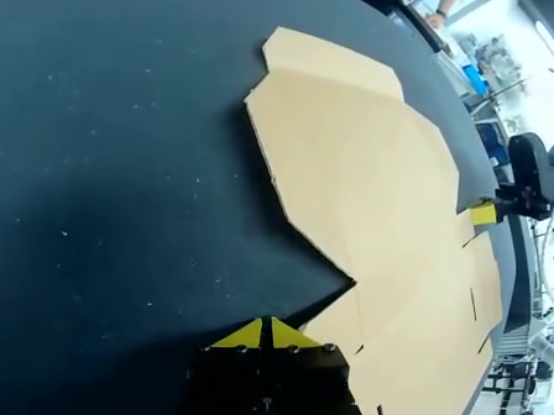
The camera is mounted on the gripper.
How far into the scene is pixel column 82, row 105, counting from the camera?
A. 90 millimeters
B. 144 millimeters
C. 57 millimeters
A
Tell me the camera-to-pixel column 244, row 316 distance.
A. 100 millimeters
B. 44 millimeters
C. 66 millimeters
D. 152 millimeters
A
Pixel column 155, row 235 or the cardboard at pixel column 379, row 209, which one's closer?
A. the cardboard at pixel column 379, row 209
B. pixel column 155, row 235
B
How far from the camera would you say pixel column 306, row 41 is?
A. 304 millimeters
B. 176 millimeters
B
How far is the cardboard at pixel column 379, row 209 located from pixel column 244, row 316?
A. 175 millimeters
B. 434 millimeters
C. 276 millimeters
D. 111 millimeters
D
